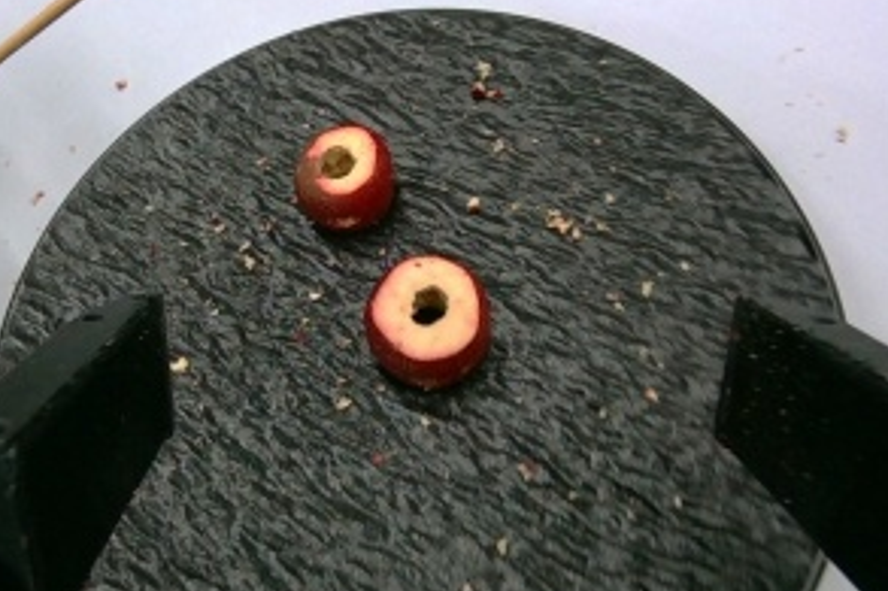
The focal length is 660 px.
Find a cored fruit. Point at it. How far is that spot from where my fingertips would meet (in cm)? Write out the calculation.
Where the fingertips would meet: pixel (435, 304), depth ~ 11.2 cm
Cored fruit: pixel (347, 165), depth ~ 19.1 cm
Ahead = object depth - fingertip depth = 19.1 - 11.2 = 7.9 cm
Right of the fingertips ~ -1.9 cm
Down from the fingertips ~ -3.6 cm
Total distance = sqrt(ahead**2 + right**2 + down**2) = sqrt(7.9**2 + (-1.9)**2 + (-3.6)**2) = 8.9 cm
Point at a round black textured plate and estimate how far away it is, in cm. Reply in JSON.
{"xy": [528, 501], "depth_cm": 14.8}
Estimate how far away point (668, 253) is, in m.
0.166
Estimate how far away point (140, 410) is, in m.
0.084
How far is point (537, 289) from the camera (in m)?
0.172
